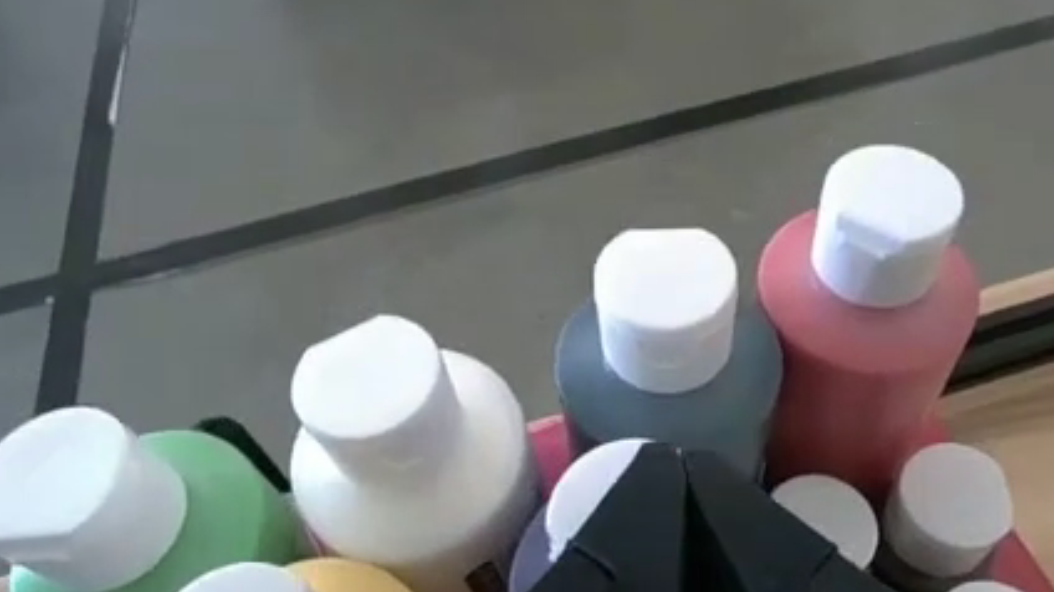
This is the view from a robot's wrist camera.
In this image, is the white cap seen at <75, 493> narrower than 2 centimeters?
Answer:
No.
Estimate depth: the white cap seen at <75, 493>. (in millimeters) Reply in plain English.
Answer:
The white cap seen at <75, 493> appears at a camera distance of 134 millimeters.
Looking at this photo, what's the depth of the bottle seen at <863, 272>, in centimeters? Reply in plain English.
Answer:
The estimated depth of the bottle seen at <863, 272> from the camera is 16.4 centimeters.
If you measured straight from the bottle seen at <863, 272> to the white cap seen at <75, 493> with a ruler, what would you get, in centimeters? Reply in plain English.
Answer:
Taking depth into account, the bottle seen at <863, 272> and the white cap seen at <75, 493> are 15.0 centimeters apart.
